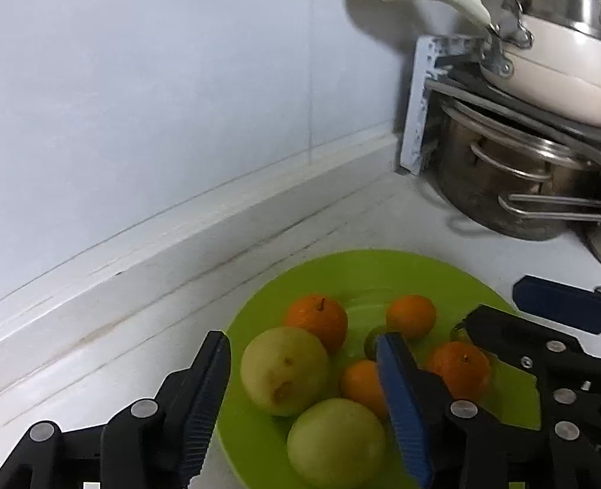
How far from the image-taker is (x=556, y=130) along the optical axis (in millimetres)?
249

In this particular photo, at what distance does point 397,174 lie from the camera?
0.42 m

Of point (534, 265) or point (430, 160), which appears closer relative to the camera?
point (534, 265)

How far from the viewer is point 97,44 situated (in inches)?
6.40

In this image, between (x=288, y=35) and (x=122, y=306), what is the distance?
0.24m

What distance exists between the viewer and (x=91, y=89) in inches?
6.90

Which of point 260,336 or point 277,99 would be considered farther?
point 277,99

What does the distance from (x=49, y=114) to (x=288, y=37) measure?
0.18 m

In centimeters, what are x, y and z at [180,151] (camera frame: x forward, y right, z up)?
(24.4, -8.5, 6.6)

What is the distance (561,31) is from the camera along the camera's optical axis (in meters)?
0.22

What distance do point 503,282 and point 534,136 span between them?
13.7 cm

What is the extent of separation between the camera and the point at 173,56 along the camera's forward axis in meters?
0.20

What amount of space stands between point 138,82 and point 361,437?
0.772 ft

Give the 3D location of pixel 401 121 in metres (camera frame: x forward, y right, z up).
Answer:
(0.411, 0.121, 0.149)

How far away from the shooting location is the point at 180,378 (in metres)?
0.09

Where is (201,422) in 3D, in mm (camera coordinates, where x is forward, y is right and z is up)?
(84, -26, -46)

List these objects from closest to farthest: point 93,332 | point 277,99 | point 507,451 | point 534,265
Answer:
1. point 507,451
2. point 93,332
3. point 277,99
4. point 534,265

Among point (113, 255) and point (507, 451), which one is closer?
point (507, 451)

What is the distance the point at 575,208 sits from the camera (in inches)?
11.06

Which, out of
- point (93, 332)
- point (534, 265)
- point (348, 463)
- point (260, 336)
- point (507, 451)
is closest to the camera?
point (507, 451)

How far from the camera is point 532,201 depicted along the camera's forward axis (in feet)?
0.90

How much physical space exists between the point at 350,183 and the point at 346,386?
0.24 metres

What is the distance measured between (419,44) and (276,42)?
15.6 centimetres
